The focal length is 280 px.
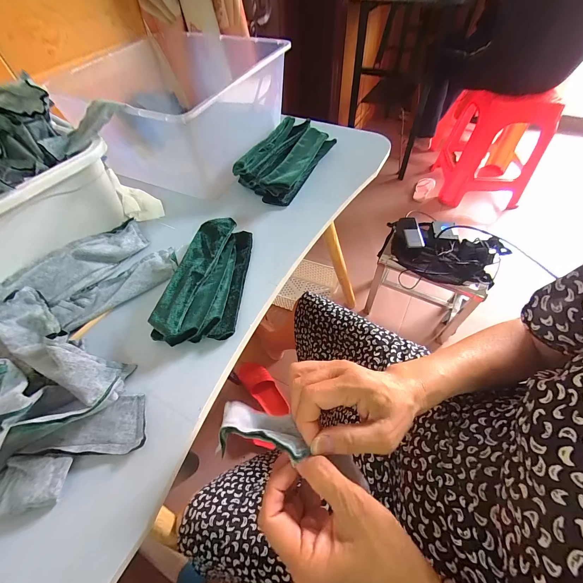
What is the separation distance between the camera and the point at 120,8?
19.17 inches

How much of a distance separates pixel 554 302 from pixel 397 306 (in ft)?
2.834

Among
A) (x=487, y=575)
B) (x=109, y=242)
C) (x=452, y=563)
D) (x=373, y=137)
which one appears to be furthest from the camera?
(x=373, y=137)

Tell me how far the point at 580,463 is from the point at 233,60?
2.535ft

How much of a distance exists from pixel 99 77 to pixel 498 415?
0.777 m

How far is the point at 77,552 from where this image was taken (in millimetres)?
212

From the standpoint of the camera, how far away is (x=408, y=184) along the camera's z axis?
1647 mm

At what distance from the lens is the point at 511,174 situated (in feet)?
4.805

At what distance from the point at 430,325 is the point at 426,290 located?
5.49 inches

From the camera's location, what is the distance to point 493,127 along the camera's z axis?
3.915 ft

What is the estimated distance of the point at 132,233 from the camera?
0.407 metres

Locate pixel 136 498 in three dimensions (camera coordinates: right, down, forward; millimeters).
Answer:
(-127, 169, 229)

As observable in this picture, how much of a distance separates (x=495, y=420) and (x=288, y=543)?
0.794 ft

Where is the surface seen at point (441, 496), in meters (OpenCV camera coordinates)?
(0.152, 0.207, 0.283)

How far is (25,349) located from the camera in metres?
0.287

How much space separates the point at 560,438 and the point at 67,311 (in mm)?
461

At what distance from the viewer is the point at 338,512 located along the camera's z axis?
20.2 centimetres

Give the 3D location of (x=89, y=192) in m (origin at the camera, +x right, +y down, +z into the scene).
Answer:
(-0.265, -0.130, 0.367)

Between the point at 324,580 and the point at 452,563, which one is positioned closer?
the point at 324,580

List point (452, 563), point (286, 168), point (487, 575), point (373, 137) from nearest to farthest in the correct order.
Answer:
1. point (487, 575)
2. point (452, 563)
3. point (286, 168)
4. point (373, 137)

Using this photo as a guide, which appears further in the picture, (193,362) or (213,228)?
(213,228)

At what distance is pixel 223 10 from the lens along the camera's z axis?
0.552 meters

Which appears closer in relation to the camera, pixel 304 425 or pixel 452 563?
pixel 304 425
